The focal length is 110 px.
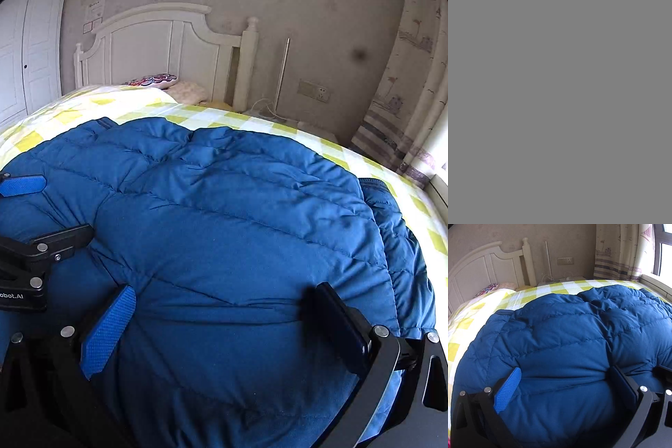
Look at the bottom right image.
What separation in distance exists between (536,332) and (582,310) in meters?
0.071

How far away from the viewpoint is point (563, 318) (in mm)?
131

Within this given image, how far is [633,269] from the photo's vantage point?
16.34 inches

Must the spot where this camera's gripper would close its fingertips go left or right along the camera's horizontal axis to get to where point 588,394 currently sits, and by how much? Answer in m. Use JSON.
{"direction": "right", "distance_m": 0.019}

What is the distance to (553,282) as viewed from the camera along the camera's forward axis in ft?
3.011

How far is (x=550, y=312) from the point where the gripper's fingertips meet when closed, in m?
0.075

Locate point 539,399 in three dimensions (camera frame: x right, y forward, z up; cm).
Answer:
(-1.9, 8.4, -5.8)

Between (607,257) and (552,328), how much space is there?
931 mm

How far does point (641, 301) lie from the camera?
0.506 feet

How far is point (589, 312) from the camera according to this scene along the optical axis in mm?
145

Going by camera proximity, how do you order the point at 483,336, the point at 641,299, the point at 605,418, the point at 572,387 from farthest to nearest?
1. the point at 641,299
2. the point at 483,336
3. the point at 572,387
4. the point at 605,418

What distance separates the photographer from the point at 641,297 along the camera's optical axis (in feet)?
0.553

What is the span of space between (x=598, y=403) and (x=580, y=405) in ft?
0.052

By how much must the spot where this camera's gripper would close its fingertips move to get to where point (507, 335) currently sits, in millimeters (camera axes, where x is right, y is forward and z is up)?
(-78, 5, 38)

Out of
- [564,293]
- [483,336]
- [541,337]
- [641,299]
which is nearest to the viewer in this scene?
[541,337]

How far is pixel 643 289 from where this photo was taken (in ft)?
0.755

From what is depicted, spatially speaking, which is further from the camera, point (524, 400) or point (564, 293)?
point (564, 293)

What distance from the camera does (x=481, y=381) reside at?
9.0 centimetres

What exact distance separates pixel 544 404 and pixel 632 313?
160mm

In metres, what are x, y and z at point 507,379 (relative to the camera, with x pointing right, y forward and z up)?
(-0.046, 0.079, -0.037)

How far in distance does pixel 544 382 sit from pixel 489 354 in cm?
8.0

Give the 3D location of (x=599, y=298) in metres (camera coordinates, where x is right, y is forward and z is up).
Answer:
(0.074, 0.181, 0.070)

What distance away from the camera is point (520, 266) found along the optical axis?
2.768 feet

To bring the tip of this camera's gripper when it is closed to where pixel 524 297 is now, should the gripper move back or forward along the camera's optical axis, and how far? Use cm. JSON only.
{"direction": "forward", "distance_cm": 22.9}

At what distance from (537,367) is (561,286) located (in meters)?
0.390

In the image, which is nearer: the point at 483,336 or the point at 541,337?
the point at 541,337

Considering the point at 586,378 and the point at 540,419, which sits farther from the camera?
the point at 586,378
